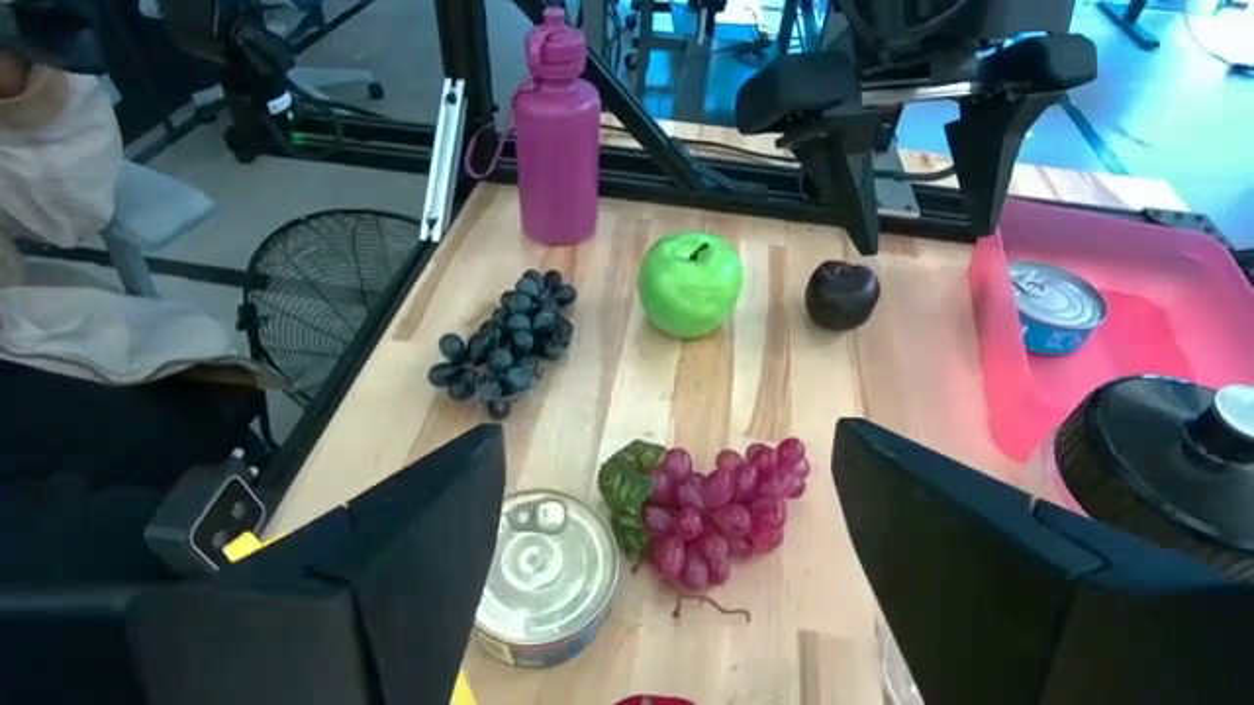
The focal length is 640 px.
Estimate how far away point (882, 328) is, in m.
0.53
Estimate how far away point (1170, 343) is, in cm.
53.4
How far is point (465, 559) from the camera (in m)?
0.09
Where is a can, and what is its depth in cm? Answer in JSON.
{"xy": [551, 584], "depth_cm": 32.4}
